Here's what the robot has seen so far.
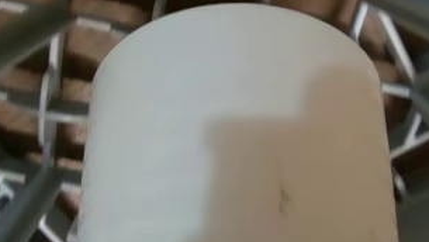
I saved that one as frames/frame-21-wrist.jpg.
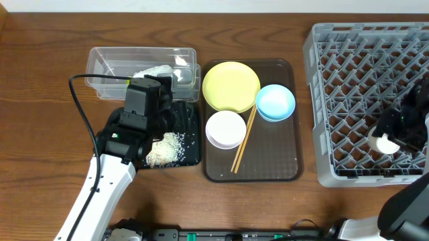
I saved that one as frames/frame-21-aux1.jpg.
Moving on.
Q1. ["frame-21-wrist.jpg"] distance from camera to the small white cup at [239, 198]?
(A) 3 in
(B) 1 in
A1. (A)

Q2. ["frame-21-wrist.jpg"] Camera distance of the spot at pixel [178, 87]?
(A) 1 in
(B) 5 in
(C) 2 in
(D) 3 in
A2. (D)

